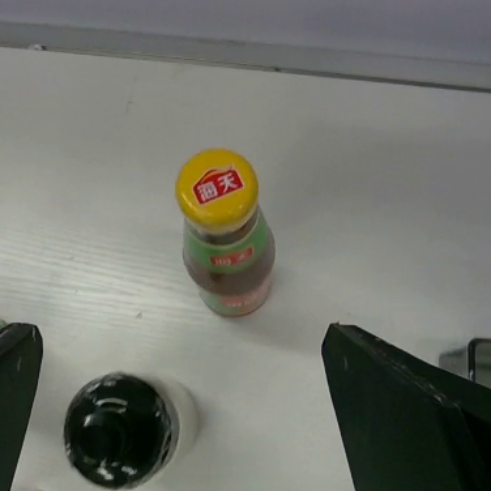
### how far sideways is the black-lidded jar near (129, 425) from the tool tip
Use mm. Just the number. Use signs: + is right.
-24

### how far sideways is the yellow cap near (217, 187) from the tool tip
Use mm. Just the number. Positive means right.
14

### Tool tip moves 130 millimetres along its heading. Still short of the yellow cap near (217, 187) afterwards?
No.

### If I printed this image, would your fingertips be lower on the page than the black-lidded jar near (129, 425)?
No.

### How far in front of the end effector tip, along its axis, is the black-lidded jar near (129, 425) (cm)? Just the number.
2.2

